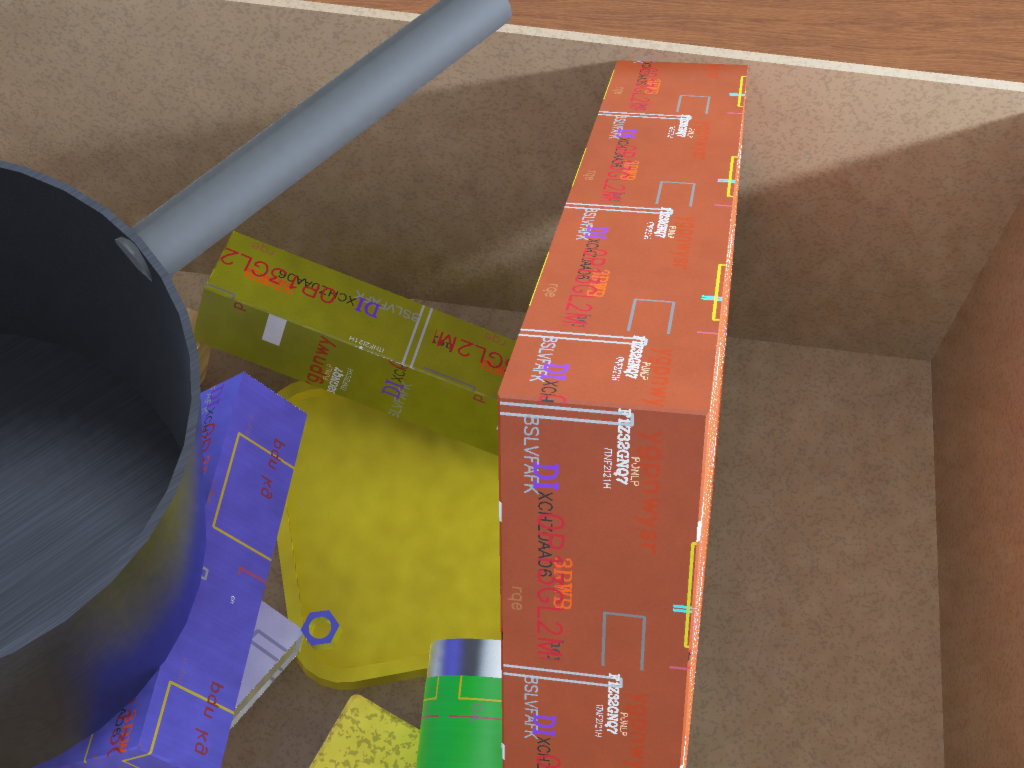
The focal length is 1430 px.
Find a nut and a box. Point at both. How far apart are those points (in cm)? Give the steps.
Nut: pixel (314, 622), depth ≈ 67.4 cm
Box: pixel (620, 429), depth ≈ 38.1 cm
Gap in the image plane ≈ 15.8 cm
Depth gap = 67.4 - 38.1 = 29.3 cm
Straight-line distance = √(gap in the image plane² + depth gap²) = √(15.8² + 29.3²) = 33.3 cm
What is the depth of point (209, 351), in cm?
75.4
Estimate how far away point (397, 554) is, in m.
0.726
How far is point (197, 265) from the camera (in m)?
0.805
